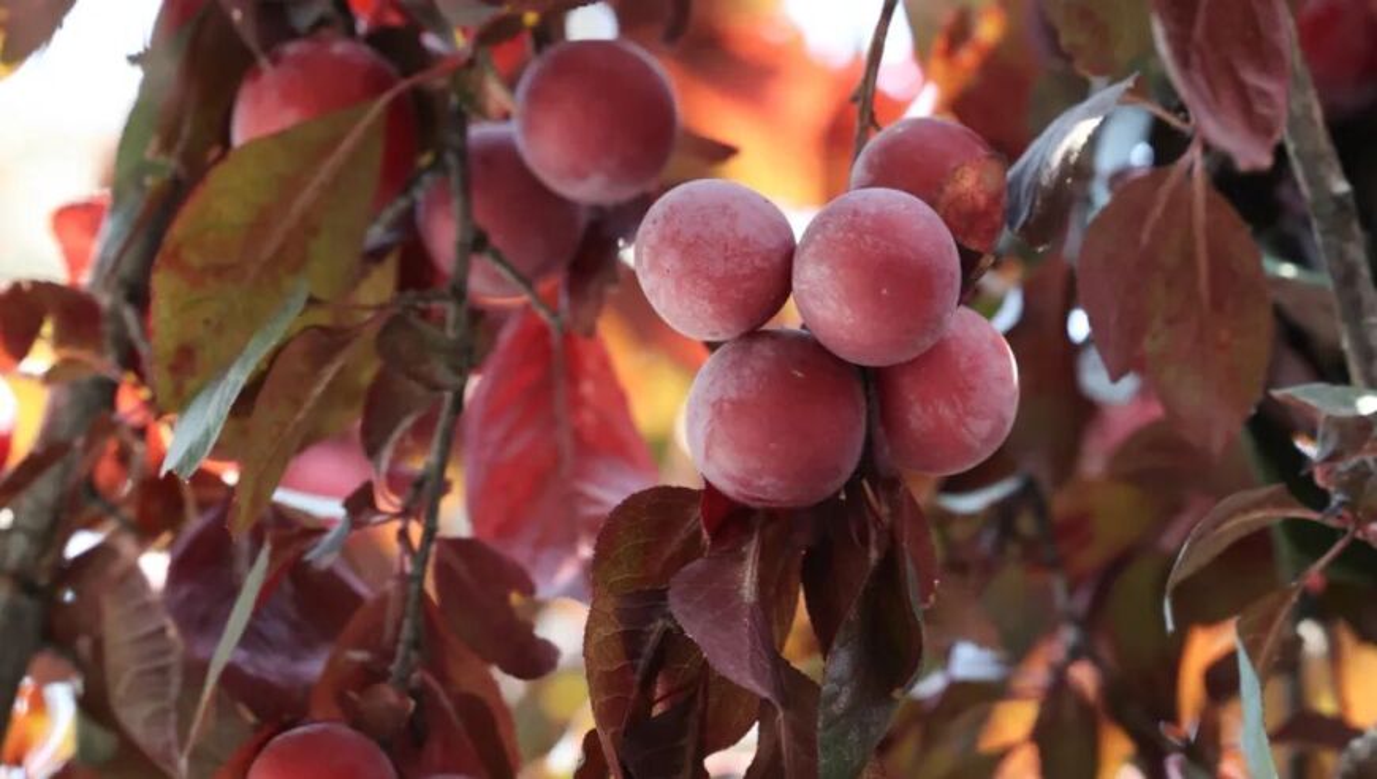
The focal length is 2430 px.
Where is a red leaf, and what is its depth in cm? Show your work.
Location: (1181, 300)
Opposite edges: (1140, 179), (1225, 442)
Apparent size = √((1225 − 1140)² + (442 − 179)²) = 276 px
Actual size ≈ 5.1 cm
Depth = focal length × actual size ÷ apparent size = 2430 × 5.1 ÷ 276 = 44.9 cm
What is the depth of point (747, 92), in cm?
59.0
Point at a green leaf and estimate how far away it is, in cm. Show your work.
Location: (261, 244)
Opposite edges: (151, 377), (379, 102)
Apparent size = √((379 − 151)² + (377 − 102)²) = 357 px
Actual size ≈ 6.5 cm
Depth = focal length × actual size ÷ apparent size = 2430 × 6.5 ÷ 357 = 44.2 cm
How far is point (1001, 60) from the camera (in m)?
0.596
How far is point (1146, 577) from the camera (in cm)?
57.7
